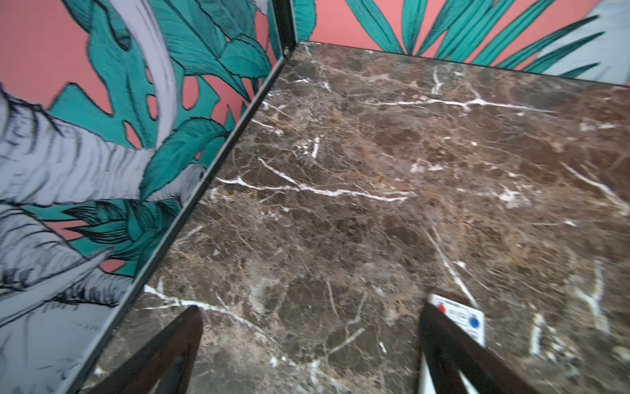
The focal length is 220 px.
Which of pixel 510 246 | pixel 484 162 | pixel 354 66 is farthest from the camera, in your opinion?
pixel 354 66

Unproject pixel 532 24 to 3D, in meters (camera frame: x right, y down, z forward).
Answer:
(0.364, -0.250, 0.358)

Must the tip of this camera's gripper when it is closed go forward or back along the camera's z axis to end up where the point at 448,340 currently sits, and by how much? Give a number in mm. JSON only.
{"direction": "back", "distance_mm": 22}

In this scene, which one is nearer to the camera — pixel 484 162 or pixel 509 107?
pixel 484 162

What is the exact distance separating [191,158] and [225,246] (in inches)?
6.45

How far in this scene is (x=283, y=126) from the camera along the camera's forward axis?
0.383m

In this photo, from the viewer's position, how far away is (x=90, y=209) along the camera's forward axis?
25.7cm

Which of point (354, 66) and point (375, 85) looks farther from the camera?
point (354, 66)

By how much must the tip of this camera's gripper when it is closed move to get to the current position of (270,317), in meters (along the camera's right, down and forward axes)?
(-0.043, 0.086, 0.158)

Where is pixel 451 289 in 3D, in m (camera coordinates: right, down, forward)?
(0.160, 0.103, 0.246)

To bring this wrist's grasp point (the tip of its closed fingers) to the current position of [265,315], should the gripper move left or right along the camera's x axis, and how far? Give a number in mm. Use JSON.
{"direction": "left", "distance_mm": 48}

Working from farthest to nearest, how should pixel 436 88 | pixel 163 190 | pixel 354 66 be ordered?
pixel 354 66 → pixel 436 88 → pixel 163 190

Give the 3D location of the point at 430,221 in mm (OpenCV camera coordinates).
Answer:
(156, 37, 282)

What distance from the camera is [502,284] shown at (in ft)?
0.797

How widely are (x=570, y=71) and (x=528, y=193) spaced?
0.282 meters

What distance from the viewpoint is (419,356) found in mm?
223

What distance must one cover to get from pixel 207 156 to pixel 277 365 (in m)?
0.326

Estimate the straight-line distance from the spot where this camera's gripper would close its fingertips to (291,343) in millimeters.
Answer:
180

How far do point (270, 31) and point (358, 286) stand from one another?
0.502m

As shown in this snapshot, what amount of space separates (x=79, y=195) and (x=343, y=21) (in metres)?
0.514

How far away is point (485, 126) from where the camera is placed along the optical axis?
0.338 meters

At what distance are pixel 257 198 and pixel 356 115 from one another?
8.25 inches

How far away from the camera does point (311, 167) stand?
1.111 feet

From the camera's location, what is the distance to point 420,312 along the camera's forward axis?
240 millimetres

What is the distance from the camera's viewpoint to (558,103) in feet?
1.121

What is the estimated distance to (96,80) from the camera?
9.09 inches

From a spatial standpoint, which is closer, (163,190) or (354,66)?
(163,190)
